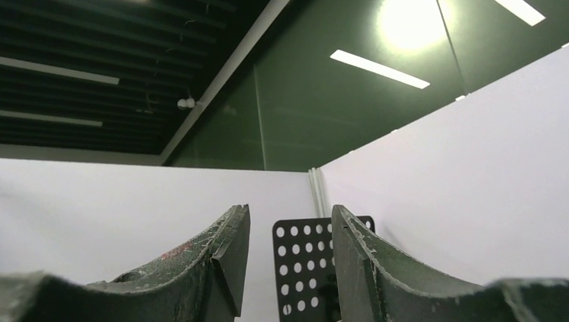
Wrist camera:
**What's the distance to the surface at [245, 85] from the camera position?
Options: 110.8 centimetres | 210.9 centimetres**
210.9 centimetres

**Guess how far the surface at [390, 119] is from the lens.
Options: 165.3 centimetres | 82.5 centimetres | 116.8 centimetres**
116.8 centimetres

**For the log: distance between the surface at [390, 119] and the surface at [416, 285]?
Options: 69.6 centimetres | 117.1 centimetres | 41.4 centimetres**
117.1 centimetres

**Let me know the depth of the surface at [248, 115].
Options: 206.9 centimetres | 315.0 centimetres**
206.9 centimetres

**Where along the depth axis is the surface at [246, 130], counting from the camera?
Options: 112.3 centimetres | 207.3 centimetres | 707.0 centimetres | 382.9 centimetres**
207.3 centimetres

